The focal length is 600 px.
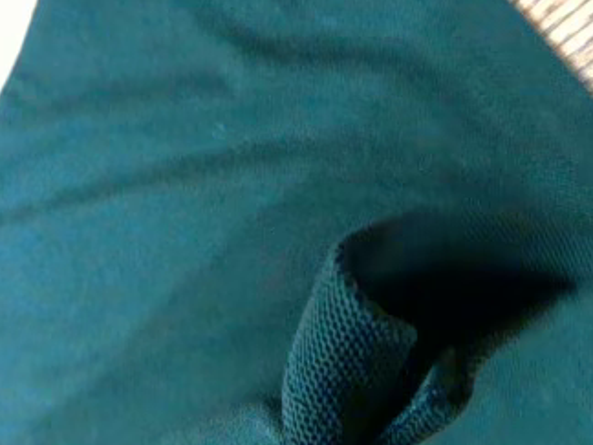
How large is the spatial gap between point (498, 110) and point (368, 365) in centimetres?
8.4

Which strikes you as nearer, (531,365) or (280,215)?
(531,365)

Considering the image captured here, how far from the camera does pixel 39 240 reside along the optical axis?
30.3cm

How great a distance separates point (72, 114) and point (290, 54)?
11.8 centimetres

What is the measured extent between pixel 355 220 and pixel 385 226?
0.012 meters

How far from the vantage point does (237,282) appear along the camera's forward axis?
0.227 m

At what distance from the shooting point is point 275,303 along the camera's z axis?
217 mm

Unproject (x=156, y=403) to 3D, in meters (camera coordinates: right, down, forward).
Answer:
(-0.065, 0.086, 0.282)

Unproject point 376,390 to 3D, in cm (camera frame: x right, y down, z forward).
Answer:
(1.4, 2.9, 10.0)

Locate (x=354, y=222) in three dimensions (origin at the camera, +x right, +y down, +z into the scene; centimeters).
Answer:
(1.9, 0.0, 18.7)

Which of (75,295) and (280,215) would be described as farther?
(75,295)

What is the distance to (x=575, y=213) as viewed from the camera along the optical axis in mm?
145

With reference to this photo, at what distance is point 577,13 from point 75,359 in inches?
11.15

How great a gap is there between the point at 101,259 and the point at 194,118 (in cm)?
9.5

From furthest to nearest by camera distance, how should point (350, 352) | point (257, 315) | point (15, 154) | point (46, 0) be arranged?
point (15, 154), point (46, 0), point (257, 315), point (350, 352)

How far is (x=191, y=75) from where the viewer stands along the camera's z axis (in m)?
0.213

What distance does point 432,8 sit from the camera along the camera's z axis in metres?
0.156

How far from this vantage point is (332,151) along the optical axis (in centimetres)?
18.7

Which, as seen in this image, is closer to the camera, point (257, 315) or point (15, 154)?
point (257, 315)

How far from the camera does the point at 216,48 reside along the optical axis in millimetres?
203

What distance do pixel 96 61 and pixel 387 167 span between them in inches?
5.16

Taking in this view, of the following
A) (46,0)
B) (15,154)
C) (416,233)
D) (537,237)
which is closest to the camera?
(537,237)

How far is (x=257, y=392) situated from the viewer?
236 mm
